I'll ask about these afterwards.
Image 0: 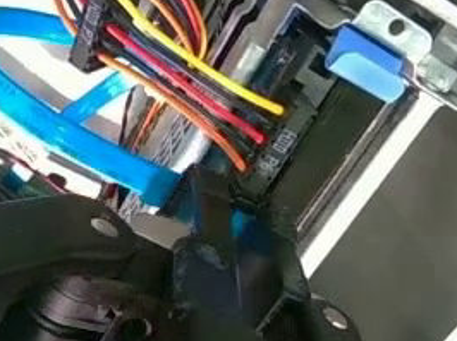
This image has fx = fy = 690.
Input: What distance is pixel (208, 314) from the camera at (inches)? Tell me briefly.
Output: Estimated at 3.7 inches.
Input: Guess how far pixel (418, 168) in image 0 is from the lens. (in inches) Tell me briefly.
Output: About 10.4 inches.
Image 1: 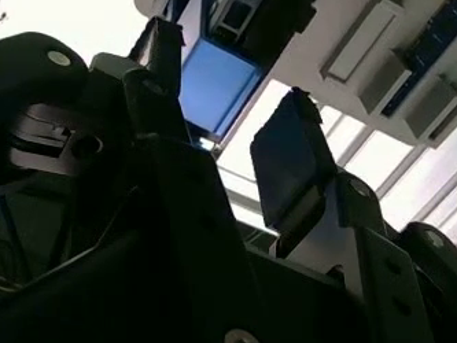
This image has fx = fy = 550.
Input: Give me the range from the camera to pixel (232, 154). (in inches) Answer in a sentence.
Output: It's 14.7 inches away.
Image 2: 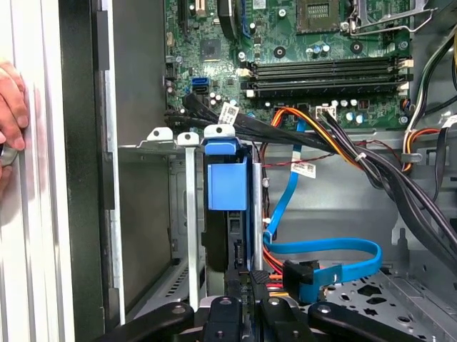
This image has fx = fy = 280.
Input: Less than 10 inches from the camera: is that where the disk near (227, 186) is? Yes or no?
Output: yes
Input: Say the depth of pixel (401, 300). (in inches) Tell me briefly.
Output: Around 9.1 inches.
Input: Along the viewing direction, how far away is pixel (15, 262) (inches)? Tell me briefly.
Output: Around 14.0 inches.
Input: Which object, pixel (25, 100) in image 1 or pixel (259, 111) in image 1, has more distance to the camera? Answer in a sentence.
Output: Pixel (259, 111) in image 1 is farther.
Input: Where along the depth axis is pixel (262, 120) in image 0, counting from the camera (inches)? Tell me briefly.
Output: Somewhere near 6.0 inches.
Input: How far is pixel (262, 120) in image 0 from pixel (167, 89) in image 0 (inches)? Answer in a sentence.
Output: It comes to 0.9 inches.
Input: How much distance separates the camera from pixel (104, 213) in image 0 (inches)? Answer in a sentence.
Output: It's 4.5 inches away.
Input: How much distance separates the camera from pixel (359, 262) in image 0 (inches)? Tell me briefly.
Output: Close to 10.7 inches.
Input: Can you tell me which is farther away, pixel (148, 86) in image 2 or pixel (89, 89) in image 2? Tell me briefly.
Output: pixel (148, 86) in image 2
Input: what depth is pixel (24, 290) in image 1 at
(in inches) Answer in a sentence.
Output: The camera is 2.7 inches from pixel (24, 290) in image 1.
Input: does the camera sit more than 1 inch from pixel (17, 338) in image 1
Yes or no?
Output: yes
